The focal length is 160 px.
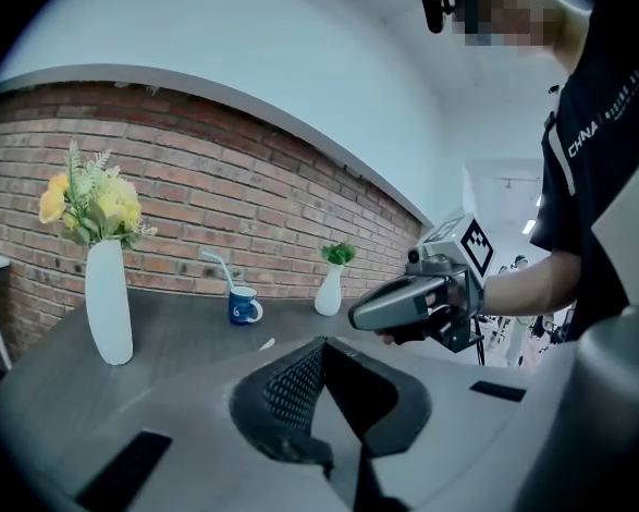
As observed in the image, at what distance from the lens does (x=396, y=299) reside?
0.146m

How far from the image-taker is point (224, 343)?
1.053 ft

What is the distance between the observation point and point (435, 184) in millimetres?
1192

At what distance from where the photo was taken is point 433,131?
44.13 inches

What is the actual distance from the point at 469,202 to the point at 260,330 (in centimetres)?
199.0

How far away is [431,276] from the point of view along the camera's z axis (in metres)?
0.159

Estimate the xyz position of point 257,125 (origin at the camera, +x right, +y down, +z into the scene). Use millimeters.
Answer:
(-246, -509, 528)

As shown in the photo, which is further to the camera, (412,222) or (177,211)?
(412,222)

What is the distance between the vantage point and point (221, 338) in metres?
0.337

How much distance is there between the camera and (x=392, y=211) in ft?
3.563

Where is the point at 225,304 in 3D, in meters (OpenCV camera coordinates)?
(-0.325, 0.166, 0.516)

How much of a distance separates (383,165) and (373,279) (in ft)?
2.331

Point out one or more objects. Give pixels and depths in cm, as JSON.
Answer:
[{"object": "straw", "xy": [267, 344], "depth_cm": 35.6}]

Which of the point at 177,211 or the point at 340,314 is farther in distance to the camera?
the point at 340,314

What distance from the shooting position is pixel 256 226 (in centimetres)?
60.5

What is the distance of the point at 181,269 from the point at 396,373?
654mm

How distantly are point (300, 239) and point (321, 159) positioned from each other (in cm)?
39.0

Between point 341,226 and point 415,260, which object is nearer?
point 415,260
